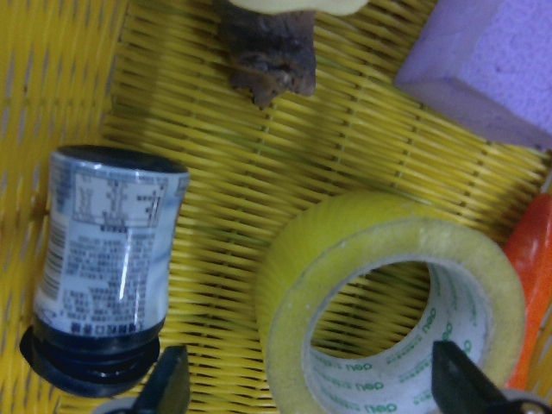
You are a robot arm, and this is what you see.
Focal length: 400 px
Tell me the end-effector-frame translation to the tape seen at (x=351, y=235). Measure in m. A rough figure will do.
Right by 0.02 m / up by 0.05 m / back by 0.01 m.
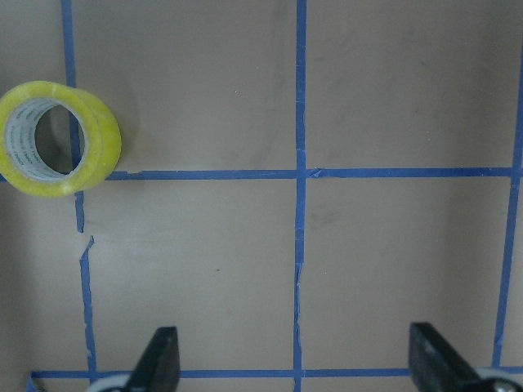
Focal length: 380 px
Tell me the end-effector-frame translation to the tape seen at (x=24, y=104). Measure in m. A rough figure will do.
Left by 0.24 m / up by 0.12 m / forward by 0.22 m.
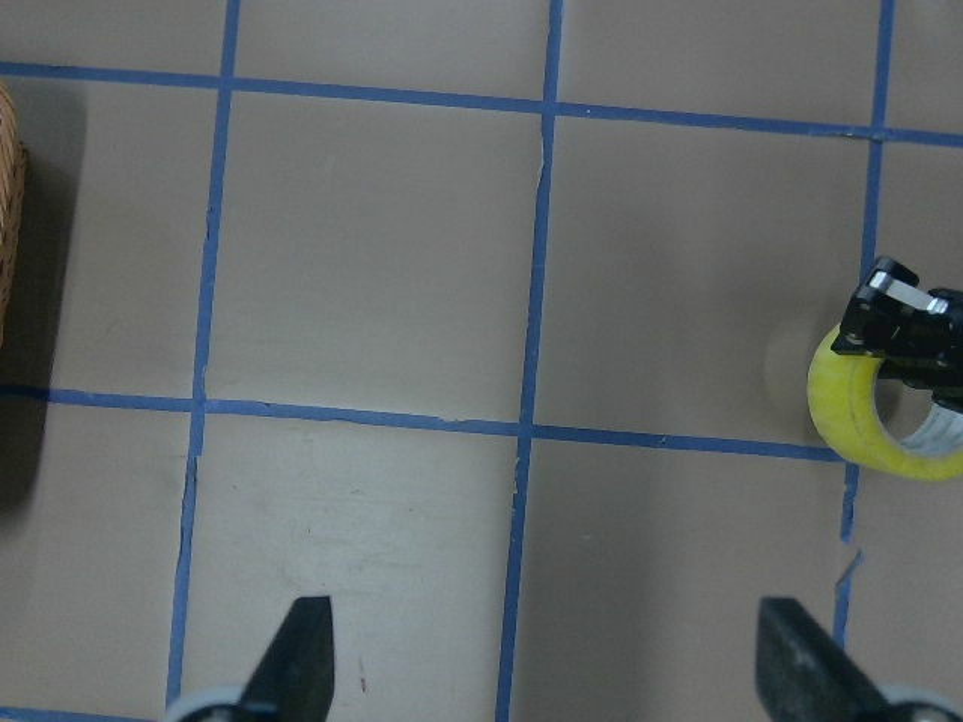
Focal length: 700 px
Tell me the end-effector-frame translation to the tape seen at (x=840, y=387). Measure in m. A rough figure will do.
Right by 0.21 m / up by 0.01 m / forward by 0.29 m.
